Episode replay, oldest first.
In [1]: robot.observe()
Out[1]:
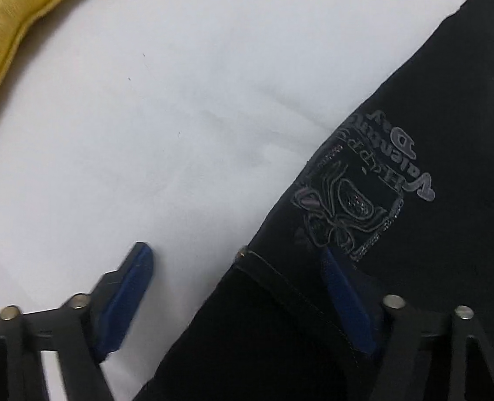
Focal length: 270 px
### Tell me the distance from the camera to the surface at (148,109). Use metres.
approx. 0.20 metres

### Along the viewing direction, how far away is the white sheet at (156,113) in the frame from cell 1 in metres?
approx. 0.20 metres

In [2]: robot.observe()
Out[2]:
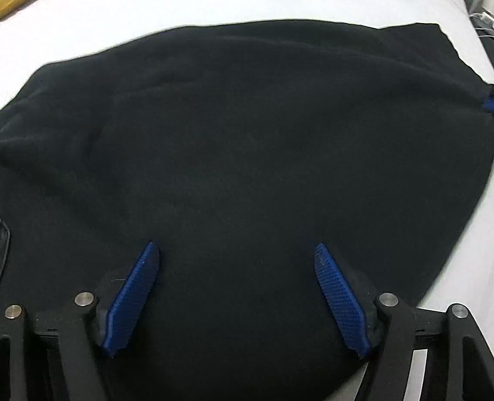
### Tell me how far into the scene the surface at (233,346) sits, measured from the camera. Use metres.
approx. 0.10 metres

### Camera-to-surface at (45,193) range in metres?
approx. 0.11 metres

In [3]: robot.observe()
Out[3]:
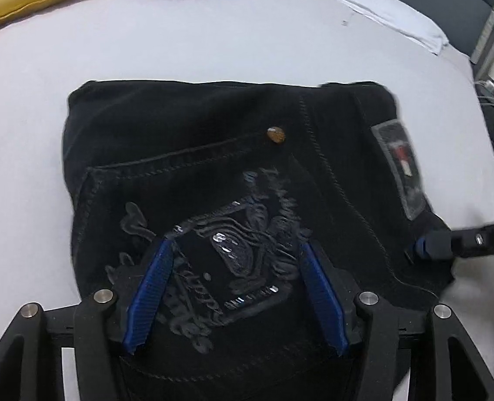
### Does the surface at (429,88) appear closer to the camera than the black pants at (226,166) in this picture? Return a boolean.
false

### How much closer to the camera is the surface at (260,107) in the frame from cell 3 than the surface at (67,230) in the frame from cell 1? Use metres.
0.03 metres

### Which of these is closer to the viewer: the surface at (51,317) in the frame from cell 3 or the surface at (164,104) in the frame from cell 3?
the surface at (51,317) in the frame from cell 3

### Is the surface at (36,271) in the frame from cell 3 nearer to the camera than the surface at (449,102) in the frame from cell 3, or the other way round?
the surface at (36,271) in the frame from cell 3

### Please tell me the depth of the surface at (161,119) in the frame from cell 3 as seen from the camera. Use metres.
approx. 0.13 metres

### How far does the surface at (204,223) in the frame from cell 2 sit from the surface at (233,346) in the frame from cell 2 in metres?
approx. 0.06 metres

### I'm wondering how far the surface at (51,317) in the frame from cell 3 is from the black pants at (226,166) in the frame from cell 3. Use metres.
approx. 0.10 metres

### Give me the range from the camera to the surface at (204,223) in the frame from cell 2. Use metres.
approx. 0.12 metres

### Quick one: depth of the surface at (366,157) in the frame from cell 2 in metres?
approx. 0.14 metres

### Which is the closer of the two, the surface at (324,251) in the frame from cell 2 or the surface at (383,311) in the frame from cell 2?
the surface at (383,311) in the frame from cell 2

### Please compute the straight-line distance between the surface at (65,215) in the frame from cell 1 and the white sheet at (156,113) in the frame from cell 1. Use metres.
approx. 0.11 metres

